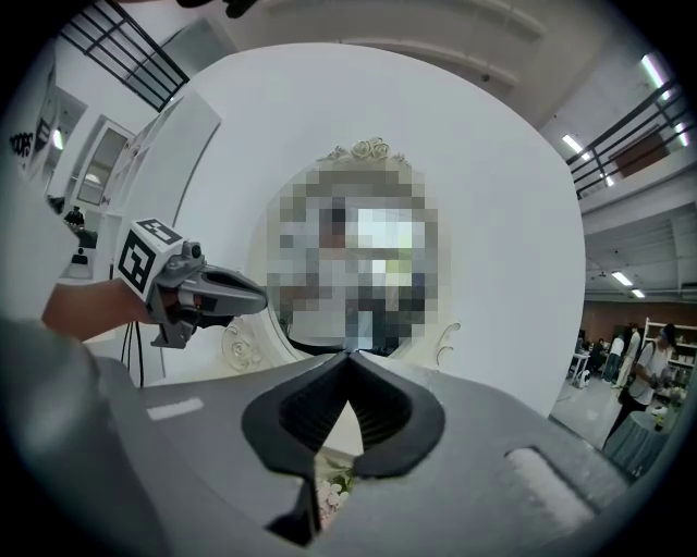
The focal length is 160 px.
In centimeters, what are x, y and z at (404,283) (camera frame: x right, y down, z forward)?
(13.8, 1.9, 39.8)

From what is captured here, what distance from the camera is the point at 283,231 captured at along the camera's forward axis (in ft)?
1.413

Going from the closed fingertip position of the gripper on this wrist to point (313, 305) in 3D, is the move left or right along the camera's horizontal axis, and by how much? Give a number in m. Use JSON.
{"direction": "left", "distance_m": 0.088}

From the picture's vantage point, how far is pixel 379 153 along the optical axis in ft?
1.222

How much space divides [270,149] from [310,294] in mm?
504

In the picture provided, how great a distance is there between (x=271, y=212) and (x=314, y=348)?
1.307 feet

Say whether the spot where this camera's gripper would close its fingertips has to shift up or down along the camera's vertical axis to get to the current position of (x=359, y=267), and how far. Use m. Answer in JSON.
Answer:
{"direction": "up", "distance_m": 0.075}

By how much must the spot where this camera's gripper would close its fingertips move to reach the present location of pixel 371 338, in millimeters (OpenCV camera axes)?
(66, 110, 299)

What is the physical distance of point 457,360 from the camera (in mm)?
349

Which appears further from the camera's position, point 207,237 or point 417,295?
point 207,237

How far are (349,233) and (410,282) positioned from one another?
19.9 cm

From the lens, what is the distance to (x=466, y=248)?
357mm

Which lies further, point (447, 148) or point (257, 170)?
point (257, 170)

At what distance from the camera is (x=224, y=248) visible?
44.6 cm

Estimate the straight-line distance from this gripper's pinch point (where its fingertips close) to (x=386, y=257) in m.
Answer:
0.333

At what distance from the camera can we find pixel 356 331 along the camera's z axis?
411 millimetres

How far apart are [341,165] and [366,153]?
74 millimetres

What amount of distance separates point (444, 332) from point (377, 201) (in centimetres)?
37.0

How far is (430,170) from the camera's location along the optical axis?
369 millimetres

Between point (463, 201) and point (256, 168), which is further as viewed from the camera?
point (256, 168)

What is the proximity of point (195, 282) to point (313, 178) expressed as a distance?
38.8cm

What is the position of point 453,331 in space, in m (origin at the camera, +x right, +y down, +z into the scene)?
(0.253, 0.135, 0.349)

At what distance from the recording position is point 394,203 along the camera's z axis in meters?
0.407

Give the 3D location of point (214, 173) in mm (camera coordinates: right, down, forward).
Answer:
(-547, -414, 491)

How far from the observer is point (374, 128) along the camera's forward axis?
1.291 feet
